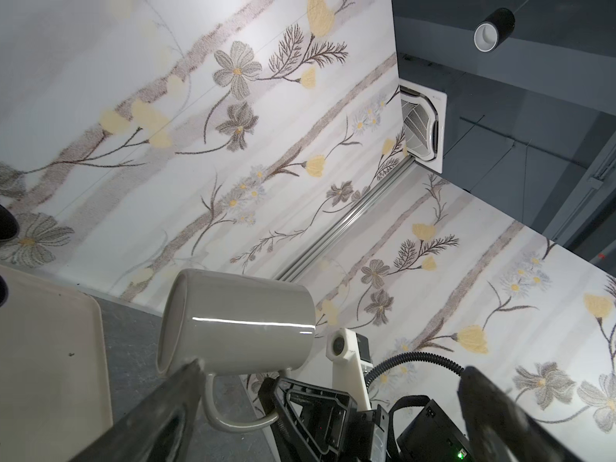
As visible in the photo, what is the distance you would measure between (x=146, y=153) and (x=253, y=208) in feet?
0.93

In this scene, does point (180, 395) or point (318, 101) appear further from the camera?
point (318, 101)

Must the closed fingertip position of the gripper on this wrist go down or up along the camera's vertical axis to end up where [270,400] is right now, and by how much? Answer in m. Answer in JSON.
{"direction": "down", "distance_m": 0.081}

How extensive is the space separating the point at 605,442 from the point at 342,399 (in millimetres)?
707

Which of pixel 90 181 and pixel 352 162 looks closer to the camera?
pixel 90 181

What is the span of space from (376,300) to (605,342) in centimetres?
55.8

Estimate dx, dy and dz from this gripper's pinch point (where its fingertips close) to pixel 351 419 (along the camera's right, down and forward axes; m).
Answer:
(0.033, 0.110, 0.139)

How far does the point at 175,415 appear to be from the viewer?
85mm

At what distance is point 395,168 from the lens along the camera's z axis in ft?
3.36

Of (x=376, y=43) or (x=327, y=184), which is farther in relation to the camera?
(x=327, y=184)

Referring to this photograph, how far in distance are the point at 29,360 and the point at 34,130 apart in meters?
0.31

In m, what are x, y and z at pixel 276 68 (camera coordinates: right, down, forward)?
(-0.068, -0.340, 0.580)

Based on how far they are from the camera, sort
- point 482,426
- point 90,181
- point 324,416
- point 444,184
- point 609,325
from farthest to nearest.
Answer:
point 444,184 → point 609,325 → point 90,181 → point 324,416 → point 482,426

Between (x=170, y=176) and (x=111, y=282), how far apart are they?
0.27m

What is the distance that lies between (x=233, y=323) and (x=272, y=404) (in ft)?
0.25

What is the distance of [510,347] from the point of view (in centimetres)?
63.3

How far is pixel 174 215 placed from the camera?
63.2 cm

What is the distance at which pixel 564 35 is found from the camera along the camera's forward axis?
4.983ft

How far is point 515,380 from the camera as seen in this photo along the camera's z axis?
601mm

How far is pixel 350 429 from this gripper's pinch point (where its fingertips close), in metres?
0.18

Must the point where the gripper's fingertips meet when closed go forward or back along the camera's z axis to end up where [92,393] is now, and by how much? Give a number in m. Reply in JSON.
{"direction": "forward", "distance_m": 0.322}

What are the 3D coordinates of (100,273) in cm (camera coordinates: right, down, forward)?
(-44.5, 8.6, 59.9)

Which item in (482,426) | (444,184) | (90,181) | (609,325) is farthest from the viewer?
(444,184)

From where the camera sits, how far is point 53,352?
0.42m

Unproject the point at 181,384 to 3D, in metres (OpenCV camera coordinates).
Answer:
(-0.040, 0.046, 0.086)

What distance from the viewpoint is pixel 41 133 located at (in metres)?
0.44

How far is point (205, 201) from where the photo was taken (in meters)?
0.66
